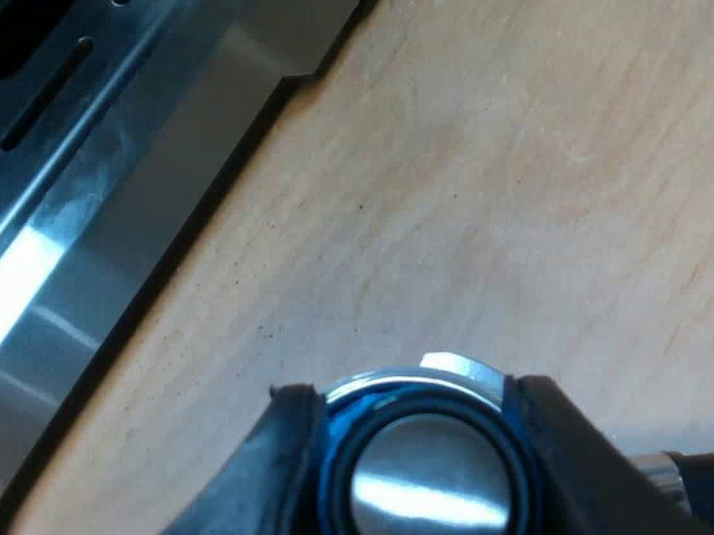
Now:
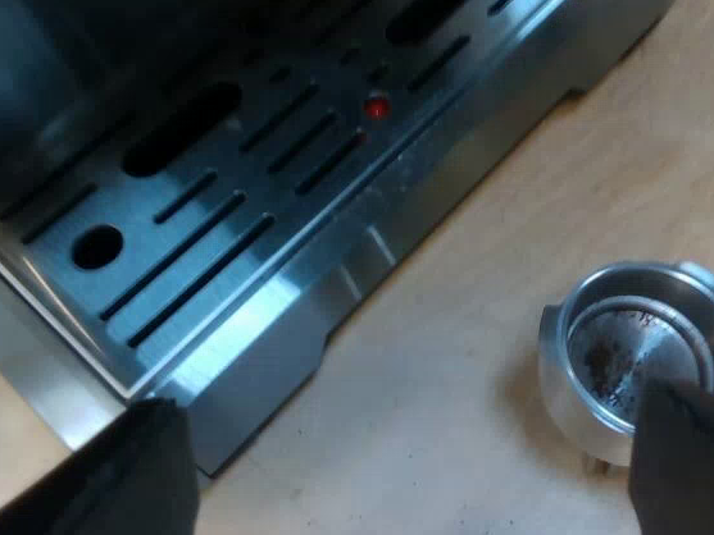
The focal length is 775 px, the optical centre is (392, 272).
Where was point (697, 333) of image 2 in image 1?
hidden
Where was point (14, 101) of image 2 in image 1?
out of view
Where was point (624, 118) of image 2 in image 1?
[383, 97]
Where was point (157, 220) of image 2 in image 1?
out of view
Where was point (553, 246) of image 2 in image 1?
[313, 305]
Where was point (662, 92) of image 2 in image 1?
[426, 50]
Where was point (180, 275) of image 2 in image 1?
out of view
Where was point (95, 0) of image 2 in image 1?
out of view
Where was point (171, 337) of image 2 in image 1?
out of view
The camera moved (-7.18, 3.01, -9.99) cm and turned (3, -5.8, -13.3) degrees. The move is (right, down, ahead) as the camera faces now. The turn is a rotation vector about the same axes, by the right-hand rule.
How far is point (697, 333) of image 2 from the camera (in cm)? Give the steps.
In image 1: hidden, so can't triangulate
Estimated depth ≈ 25.5 cm
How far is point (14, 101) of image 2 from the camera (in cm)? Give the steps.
In image 1: out of view, so can't triangulate
Estimated depth ≈ 29.1 cm
